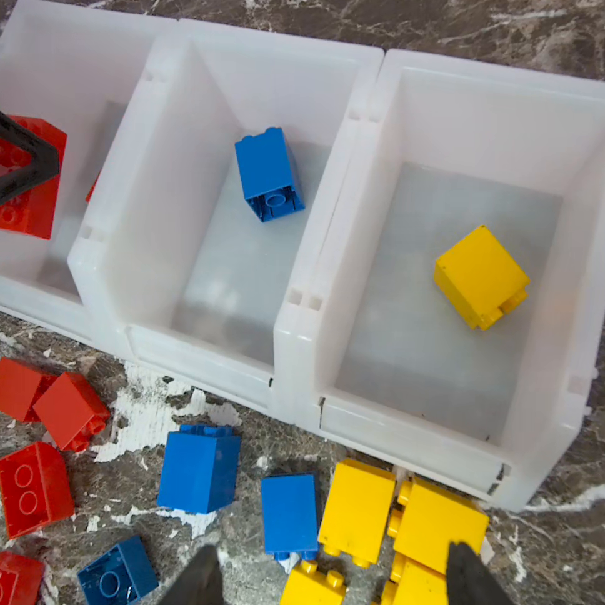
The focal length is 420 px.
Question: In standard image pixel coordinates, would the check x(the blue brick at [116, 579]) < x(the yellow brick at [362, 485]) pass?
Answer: Yes

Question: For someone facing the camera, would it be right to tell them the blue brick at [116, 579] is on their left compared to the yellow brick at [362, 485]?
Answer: No

